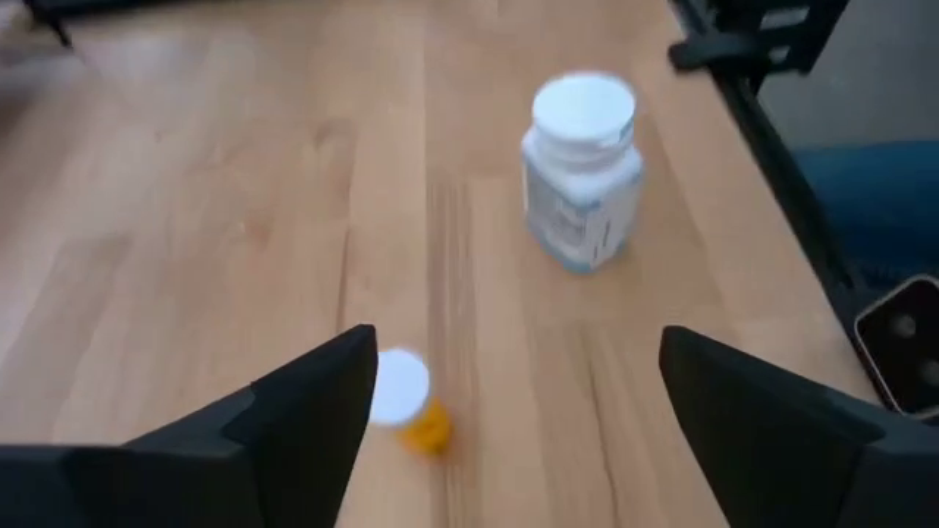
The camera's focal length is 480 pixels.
**Question:** How far must the end effector move forward until its tips are level with the orange bottle seen at (408, 411)?
**Answer:** 28 mm.

**Question:** what move, relative to the hand itself, reaches the white cap seen at (402, 383)
**Answer:** 33 mm to the left, 32 mm down, 36 mm forward.

**Question:** How far ahead of the fingertips is the white blue-labelled bottle seen at (581, 160), measured along the gripper's pointing direction?
**Answer:** 88 mm.

**Question:** which way to nudge the arm for the white blue-labelled bottle seen at (581, 160), left or right
**Answer:** Right.

**Question:** Work out how far left or right the orange bottle seen at (408, 411) is from the claw.
**Answer:** 31 mm to the left.

**Question:** vertical offset of the orange bottle seen at (408, 411) from the tool axis in the gripper's frame?
**Answer:** 37 mm down.

